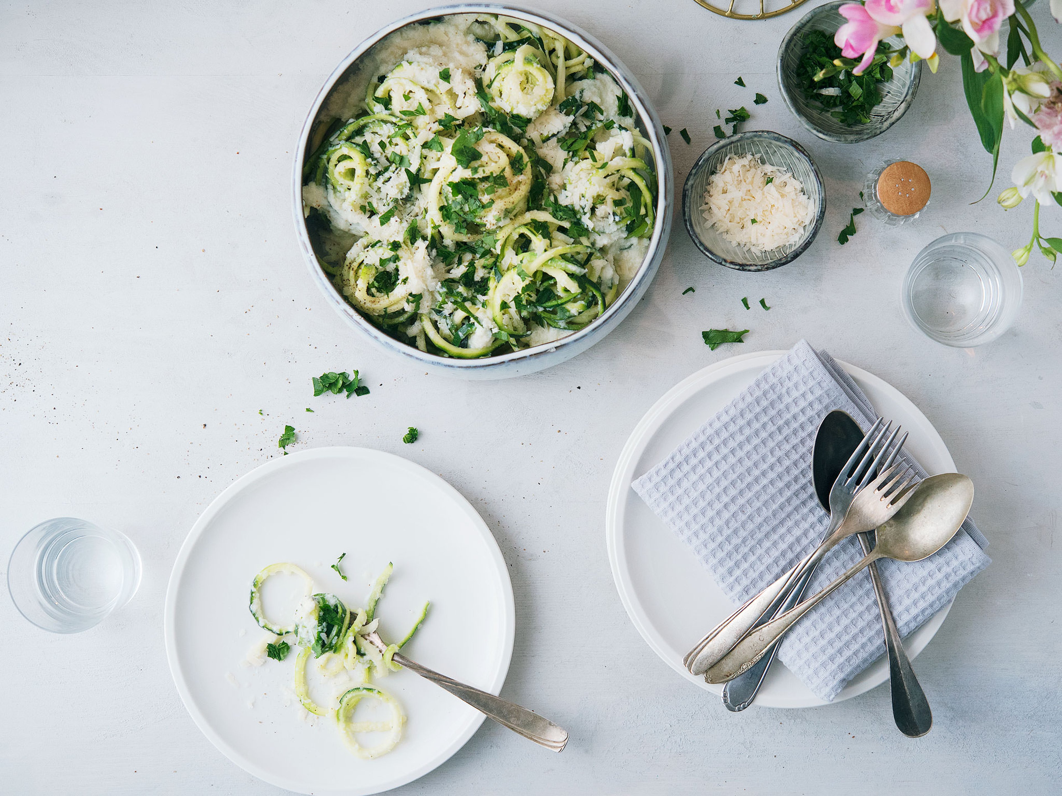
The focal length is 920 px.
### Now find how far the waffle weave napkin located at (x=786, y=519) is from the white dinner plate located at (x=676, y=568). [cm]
7.4

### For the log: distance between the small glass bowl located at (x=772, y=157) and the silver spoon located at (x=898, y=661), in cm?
31.3

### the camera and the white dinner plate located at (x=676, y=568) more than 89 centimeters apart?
No.

